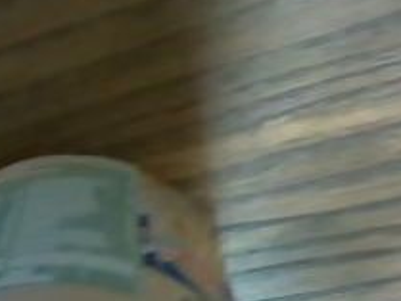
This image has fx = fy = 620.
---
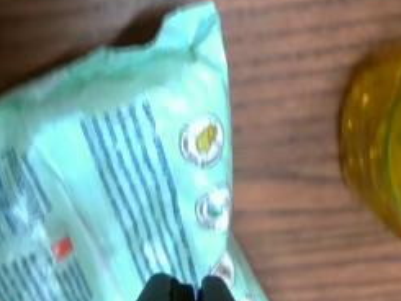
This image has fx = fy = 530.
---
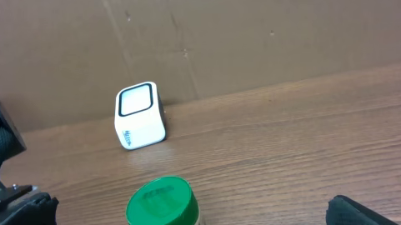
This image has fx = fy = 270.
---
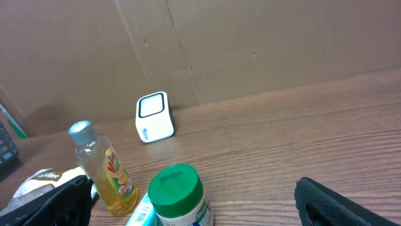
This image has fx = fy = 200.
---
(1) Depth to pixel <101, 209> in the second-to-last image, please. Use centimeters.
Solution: About 39.8 centimetres.
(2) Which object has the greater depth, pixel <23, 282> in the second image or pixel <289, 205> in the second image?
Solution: Pixel <289, 205> in the second image.
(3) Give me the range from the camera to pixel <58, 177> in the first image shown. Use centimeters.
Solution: About 11.5 centimetres.
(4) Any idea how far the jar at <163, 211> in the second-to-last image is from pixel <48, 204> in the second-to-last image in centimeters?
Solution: About 16.3 centimetres.
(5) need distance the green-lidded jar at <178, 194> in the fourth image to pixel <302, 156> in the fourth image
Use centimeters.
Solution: About 22.6 centimetres.
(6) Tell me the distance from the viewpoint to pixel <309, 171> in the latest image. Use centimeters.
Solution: About 30.8 centimetres.
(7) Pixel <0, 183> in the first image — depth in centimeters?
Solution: About 11.9 centimetres.
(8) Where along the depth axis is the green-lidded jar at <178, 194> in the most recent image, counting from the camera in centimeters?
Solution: About 23.1 centimetres.
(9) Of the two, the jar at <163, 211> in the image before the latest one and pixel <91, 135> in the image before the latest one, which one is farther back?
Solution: Pixel <91, 135> in the image before the latest one.
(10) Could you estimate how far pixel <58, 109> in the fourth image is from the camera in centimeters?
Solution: About 78.9 centimetres.
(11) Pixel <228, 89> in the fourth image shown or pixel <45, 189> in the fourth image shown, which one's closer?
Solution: Pixel <45, 189> in the fourth image shown.
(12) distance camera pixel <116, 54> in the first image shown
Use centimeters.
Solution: About 12.3 centimetres.
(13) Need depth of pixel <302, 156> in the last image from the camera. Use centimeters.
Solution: About 34.0 centimetres.
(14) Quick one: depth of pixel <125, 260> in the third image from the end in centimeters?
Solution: About 13.8 centimetres.
